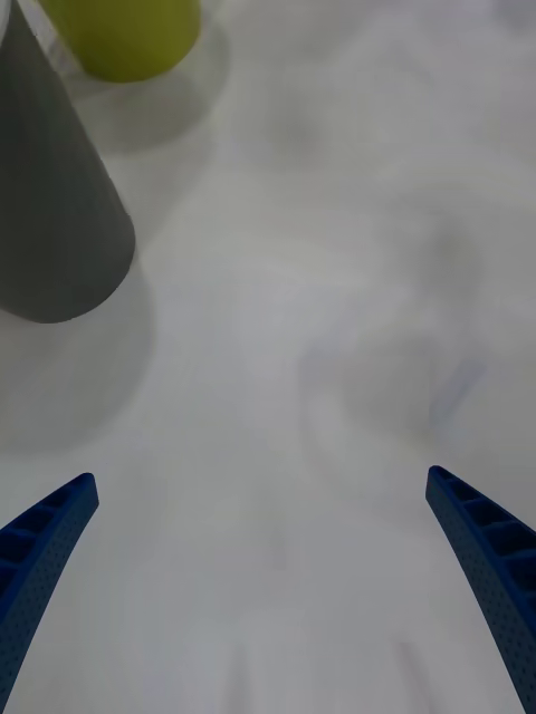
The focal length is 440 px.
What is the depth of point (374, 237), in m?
0.407
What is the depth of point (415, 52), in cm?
46.1
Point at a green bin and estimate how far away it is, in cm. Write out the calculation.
Pixel: (122, 34)
Endpoints: (65, 41), (195, 41)
Size in the image = 195 − 65 = 130 px
True size ≈ 13.7 cm
Depth = focal length × true size ÷ size in the image = 440 × 13.7 ÷ 130 = 46.4 cm
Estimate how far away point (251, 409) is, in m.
0.371
